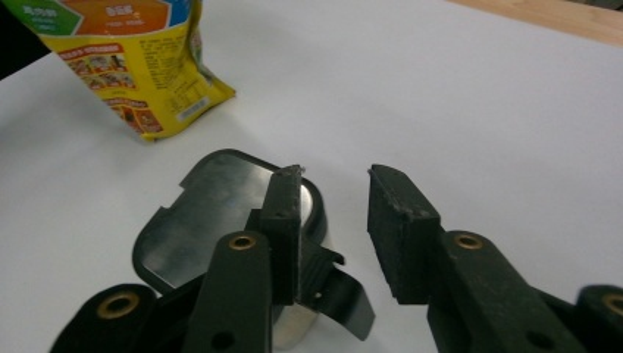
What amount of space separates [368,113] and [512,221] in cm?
13.6

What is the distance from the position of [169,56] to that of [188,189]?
0.440ft

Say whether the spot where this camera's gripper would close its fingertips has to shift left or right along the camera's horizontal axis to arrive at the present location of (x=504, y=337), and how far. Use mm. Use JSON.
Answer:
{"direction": "right", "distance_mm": 20}

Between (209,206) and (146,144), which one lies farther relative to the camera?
(146,144)

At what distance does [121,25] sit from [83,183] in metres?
0.15

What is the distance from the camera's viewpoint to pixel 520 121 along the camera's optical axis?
9.59 inches

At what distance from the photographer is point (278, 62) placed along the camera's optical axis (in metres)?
0.34

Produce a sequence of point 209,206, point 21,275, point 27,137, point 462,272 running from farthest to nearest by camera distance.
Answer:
point 27,137 > point 21,275 > point 209,206 > point 462,272

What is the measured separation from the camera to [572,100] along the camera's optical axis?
0.24 metres

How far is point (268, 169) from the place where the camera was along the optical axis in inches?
6.24

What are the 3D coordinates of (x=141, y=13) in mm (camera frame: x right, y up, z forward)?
(-117, 114, 221)

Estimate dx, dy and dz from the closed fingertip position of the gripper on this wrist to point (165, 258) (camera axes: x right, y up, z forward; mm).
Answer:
(-74, -28, 31)

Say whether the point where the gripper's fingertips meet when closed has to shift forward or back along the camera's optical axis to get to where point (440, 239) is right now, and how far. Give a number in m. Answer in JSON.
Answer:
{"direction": "back", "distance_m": 0.039}

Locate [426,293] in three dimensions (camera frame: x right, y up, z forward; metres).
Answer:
(0.030, -0.030, 0.081)

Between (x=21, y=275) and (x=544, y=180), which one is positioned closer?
(x=544, y=180)

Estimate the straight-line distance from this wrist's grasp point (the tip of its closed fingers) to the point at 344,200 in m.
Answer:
0.12

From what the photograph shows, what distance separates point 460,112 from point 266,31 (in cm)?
24.0

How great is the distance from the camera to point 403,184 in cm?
9.2

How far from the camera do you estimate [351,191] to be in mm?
237

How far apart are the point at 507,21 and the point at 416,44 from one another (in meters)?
0.09

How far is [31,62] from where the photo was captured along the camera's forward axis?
473 millimetres

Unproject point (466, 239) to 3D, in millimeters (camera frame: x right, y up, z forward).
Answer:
(36, -14, 73)

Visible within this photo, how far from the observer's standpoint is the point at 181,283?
136 mm

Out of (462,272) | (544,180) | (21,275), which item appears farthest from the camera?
(21,275)

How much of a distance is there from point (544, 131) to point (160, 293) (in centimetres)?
27.1

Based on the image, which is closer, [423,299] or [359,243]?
[423,299]

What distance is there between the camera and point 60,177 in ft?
1.00
